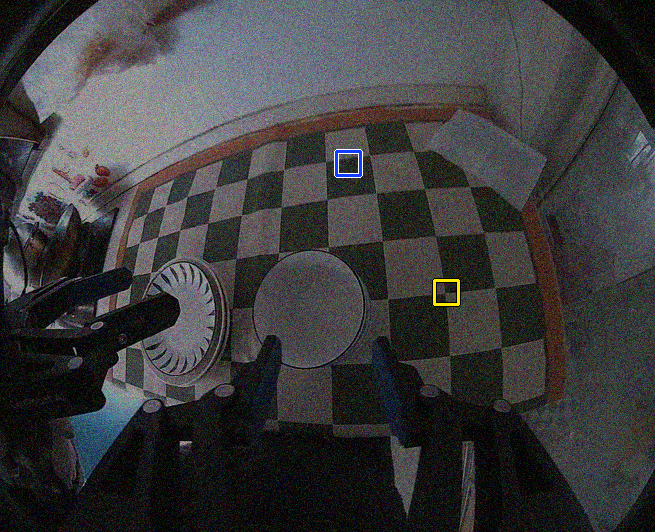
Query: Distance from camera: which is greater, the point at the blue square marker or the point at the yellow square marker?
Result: The point at the blue square marker
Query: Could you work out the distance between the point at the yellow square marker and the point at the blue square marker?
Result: 10.1 in
